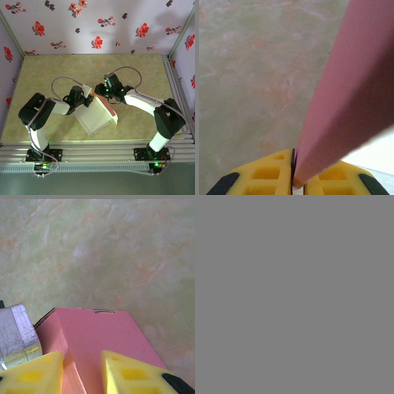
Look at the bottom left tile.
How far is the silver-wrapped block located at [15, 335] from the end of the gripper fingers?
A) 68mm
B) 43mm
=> B
